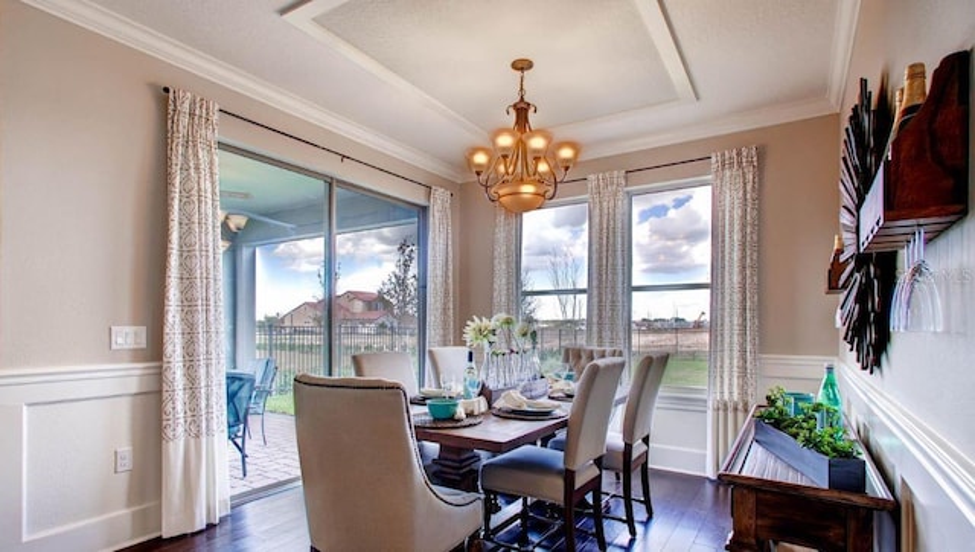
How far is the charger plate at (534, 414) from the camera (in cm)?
264.8
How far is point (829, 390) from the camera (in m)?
2.383
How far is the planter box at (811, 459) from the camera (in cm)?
144.2
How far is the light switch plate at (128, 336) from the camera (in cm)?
293.6
